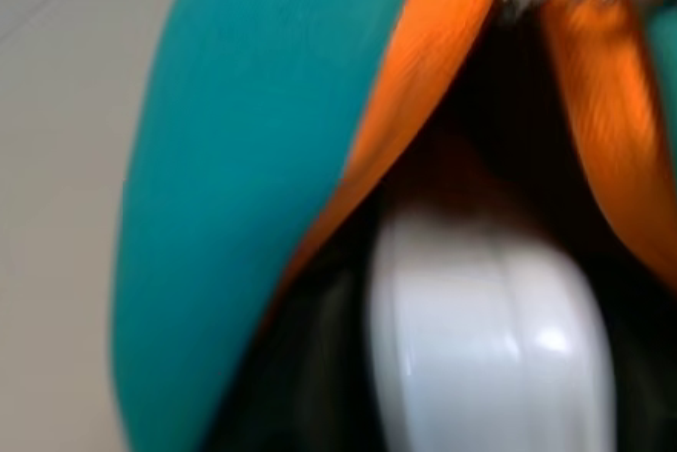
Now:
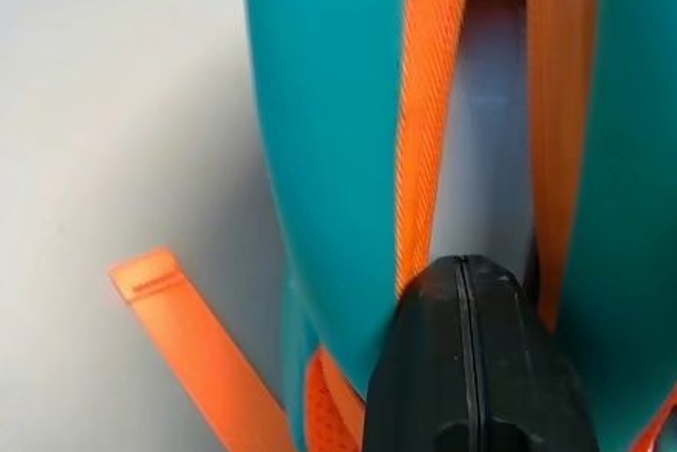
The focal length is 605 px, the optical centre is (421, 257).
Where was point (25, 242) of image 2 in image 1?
[94, 433]
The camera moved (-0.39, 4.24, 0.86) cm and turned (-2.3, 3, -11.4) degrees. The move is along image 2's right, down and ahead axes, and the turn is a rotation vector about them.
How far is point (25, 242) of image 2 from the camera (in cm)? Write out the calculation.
Match in image 1: (94, 433)
Lens distortion: small
Without the rotation = (94, 433) rotated by (2.3, -3, 11.4) degrees = (28, 340)
Disparity in y = 340 - 242 = 98 px
Pixels from centre = 340 - 257 = 83 px
Depth = (focal length * move down - pixels from centre * move ahead) / disparity = (605 * 4.24 - 83 * 0.86) / 98 = (2565.2 - 71.38) / 98 = 2493.82 / 98 = 25.4 cm
